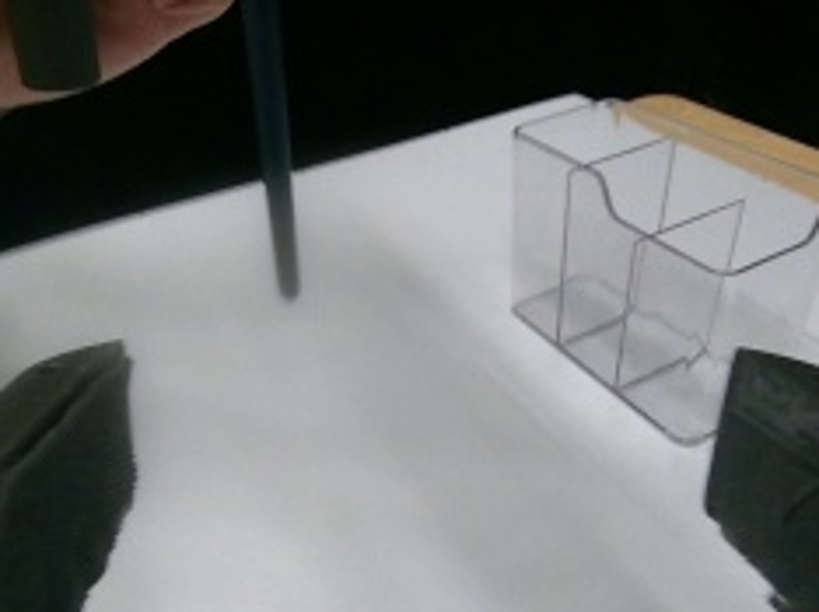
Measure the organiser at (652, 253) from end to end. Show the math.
Physical size ≈ 13.1 cm
Endpoints: (516, 217), (802, 330)
Size in the image = √((802 - 516)² + (330 - 217)²) = 308 px
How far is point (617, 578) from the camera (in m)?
0.273
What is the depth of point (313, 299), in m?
0.441
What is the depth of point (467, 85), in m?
1.397
